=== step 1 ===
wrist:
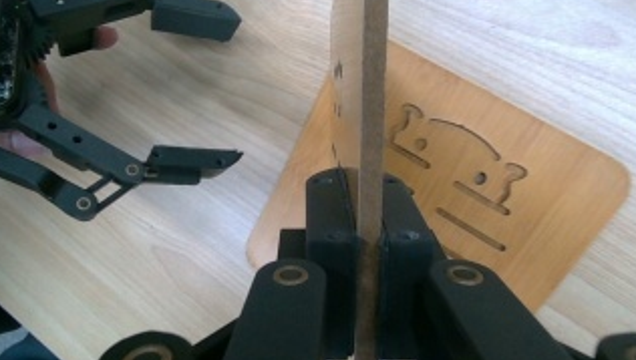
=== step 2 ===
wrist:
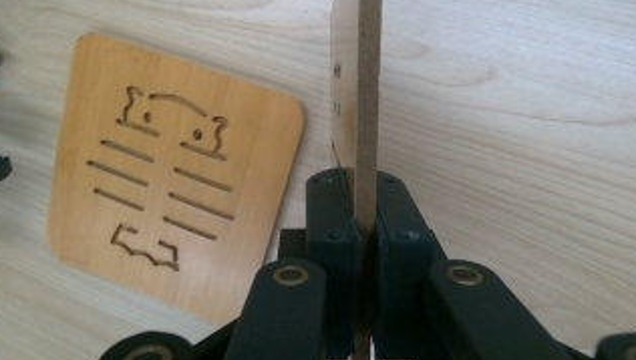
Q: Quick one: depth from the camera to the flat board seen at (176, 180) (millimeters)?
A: approx. 244 millimeters
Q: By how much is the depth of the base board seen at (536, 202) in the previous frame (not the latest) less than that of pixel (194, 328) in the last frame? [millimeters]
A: 73 millimeters
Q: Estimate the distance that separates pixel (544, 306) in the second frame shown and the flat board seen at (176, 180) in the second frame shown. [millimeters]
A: approx. 204 millimeters
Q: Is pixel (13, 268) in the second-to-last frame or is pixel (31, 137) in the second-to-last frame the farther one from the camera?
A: pixel (13, 268) in the second-to-last frame
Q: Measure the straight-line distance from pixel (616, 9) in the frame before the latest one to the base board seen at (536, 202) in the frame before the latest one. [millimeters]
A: approx. 87 millimeters
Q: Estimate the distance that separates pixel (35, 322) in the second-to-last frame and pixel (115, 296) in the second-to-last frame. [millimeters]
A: approx. 87 millimeters
